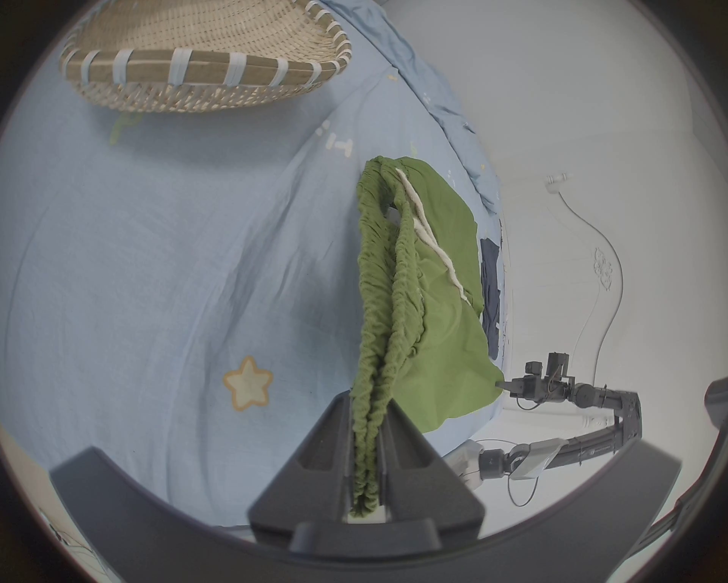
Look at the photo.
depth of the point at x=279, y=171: 0.143 m
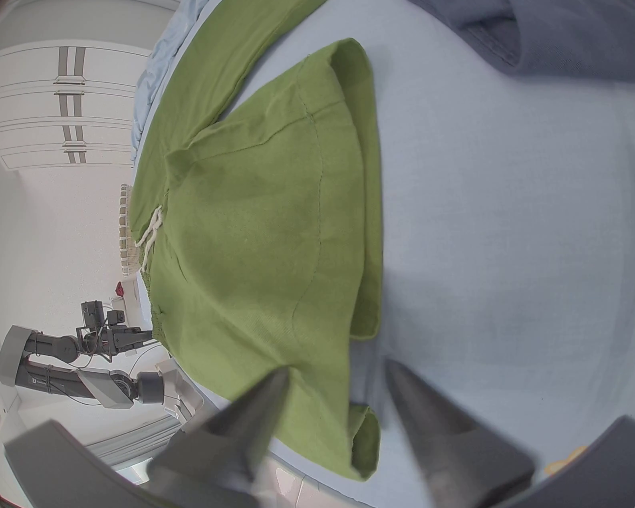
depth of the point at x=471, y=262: 0.061 m
